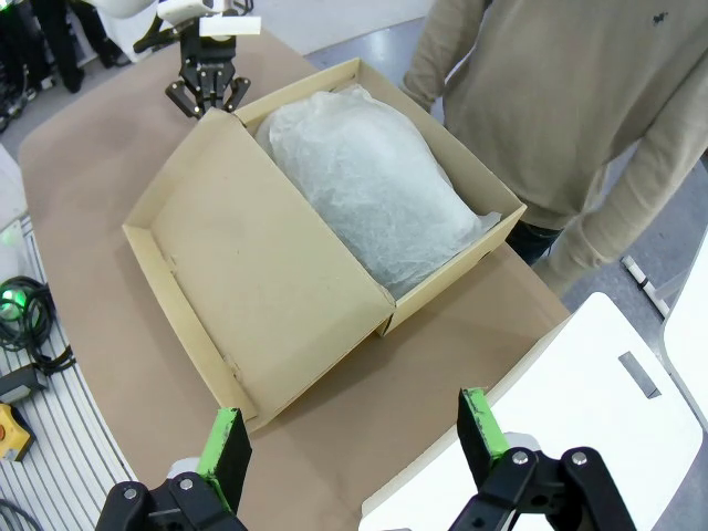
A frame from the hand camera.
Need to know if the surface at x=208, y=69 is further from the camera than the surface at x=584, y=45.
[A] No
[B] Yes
[B]

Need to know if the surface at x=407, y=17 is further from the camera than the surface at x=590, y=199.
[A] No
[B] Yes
[B]

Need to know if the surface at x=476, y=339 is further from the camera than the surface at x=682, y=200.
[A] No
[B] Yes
[A]

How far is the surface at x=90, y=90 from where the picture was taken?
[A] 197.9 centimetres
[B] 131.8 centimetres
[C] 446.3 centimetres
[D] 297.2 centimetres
[A]

